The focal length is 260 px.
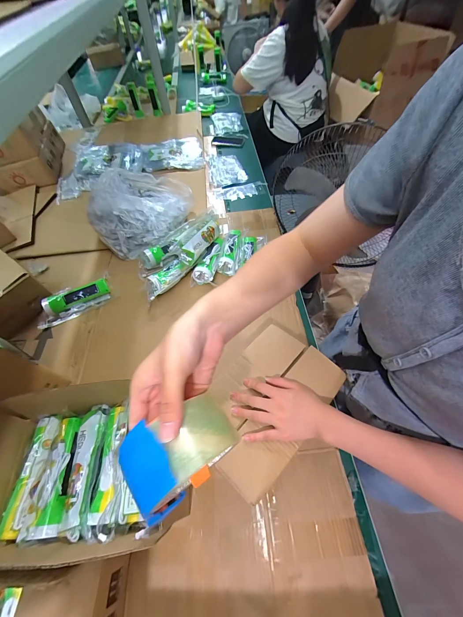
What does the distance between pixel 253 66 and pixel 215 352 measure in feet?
6.138

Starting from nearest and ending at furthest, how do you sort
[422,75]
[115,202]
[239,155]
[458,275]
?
[458,275] → [115,202] → [239,155] → [422,75]

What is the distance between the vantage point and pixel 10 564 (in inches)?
11.57

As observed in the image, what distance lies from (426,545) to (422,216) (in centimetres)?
143.3

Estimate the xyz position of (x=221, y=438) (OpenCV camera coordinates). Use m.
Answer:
(-0.008, 0.110, 0.219)

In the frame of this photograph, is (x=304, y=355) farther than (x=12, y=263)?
No

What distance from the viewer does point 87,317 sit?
734mm

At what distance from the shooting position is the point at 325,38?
149.7 centimetres

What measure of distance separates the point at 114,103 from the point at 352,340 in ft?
7.594

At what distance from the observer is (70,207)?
109.2 cm

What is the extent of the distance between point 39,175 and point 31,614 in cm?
150.1

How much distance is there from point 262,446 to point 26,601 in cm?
34.1

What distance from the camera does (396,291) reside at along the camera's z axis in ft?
0.859

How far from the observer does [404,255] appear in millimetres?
249

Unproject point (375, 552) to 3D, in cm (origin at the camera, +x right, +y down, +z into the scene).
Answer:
(24.5, 41.6, 44.0)

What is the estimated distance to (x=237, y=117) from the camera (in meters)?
1.532

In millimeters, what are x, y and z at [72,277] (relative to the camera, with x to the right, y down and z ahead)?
(-533, -104, 863)

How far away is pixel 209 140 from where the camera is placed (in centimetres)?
133.8

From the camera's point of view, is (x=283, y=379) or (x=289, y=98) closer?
(x=283, y=379)

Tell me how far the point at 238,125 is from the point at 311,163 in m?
1.022

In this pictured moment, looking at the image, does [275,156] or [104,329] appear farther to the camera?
[275,156]

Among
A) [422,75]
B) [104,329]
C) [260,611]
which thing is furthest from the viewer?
[422,75]

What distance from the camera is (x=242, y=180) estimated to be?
1127 mm
